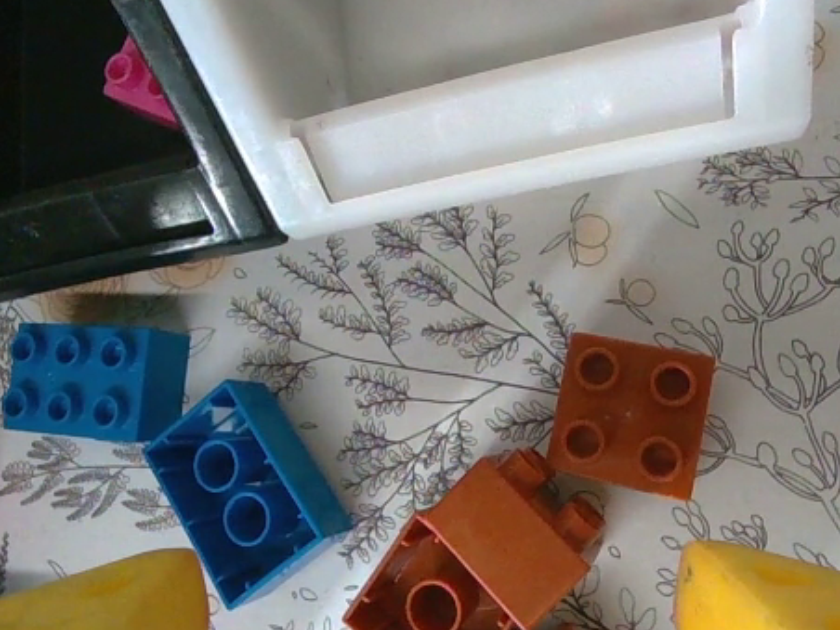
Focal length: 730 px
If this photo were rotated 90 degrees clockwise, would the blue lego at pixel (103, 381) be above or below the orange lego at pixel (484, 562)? above
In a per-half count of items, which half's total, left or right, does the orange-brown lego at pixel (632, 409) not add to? left
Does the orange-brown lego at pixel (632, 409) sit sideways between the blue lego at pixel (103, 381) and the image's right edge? yes
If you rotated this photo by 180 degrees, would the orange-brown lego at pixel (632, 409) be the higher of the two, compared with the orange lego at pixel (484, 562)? no
